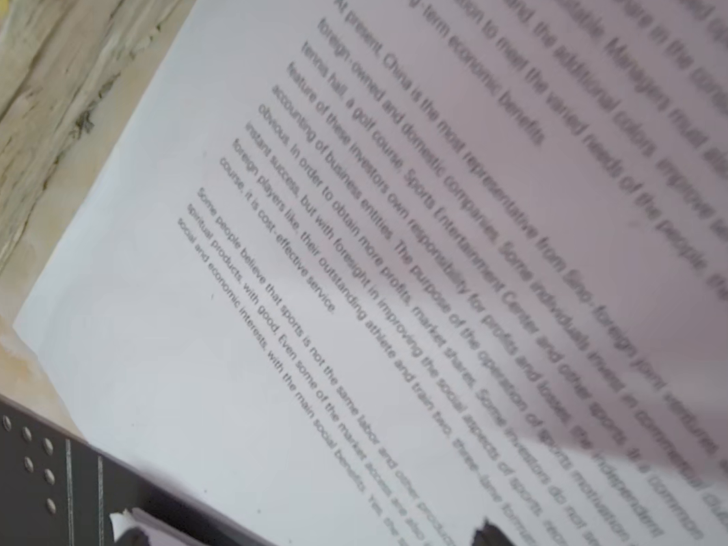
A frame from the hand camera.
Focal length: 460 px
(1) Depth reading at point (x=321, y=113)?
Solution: 12.4 cm
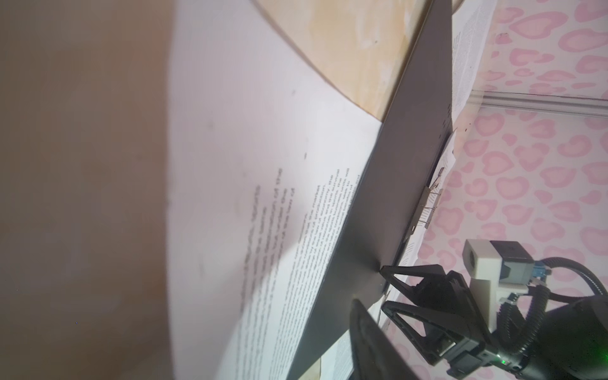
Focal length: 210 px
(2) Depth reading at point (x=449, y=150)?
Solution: 42.3 cm
